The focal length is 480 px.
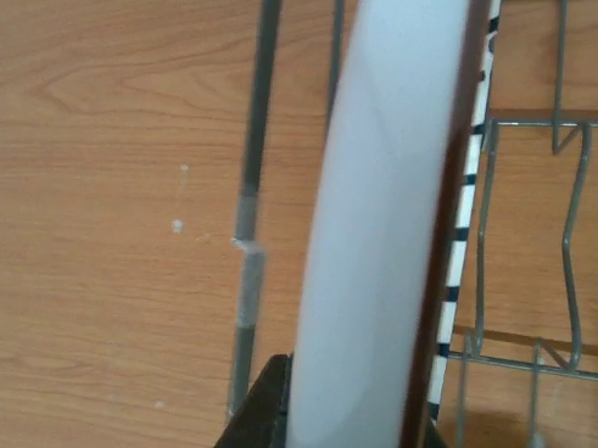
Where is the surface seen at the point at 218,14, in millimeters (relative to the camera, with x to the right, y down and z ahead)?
(-47, -124, 280)

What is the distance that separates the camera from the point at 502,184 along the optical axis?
0.721ft

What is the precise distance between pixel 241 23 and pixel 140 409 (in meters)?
0.239

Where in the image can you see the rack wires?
(573, 234)

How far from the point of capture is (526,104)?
8.49 inches

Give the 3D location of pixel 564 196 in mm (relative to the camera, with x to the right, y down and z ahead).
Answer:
(121, -12, 210)

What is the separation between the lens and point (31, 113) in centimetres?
33.5

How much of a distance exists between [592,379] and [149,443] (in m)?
0.247

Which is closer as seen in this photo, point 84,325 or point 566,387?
point 566,387

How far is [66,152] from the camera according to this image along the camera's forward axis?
0.323 meters

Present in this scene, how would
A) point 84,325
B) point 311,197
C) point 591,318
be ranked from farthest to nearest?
point 84,325 → point 311,197 → point 591,318

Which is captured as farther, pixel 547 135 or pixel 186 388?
pixel 186 388

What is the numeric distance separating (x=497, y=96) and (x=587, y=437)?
160 millimetres

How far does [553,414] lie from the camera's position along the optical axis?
0.211 metres

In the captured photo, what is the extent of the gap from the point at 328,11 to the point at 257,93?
2.31 inches

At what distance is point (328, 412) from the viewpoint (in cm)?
5.2

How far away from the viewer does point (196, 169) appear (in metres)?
0.285

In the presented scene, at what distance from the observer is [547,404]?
0.212 m
